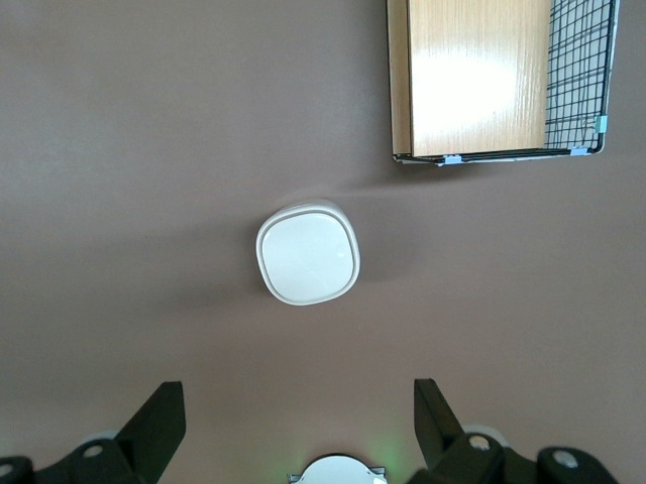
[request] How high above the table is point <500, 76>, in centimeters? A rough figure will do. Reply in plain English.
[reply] It's 15 cm up.
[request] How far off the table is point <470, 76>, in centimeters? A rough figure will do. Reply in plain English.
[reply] It's 15 cm up.
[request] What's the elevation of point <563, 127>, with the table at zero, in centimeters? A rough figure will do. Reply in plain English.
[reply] It's 19 cm up.
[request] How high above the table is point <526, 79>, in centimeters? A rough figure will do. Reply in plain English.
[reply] It's 15 cm up.
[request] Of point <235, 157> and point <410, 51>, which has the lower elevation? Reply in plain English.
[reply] It's point <235, 157>.
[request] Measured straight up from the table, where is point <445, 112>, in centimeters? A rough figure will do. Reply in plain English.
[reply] It's 15 cm up.
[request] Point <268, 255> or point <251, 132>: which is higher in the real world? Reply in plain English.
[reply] Point <268, 255> is higher.
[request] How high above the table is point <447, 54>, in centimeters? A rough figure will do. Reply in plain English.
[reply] Its height is 15 cm.
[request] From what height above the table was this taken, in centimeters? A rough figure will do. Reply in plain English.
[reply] The camera is at 64 cm.
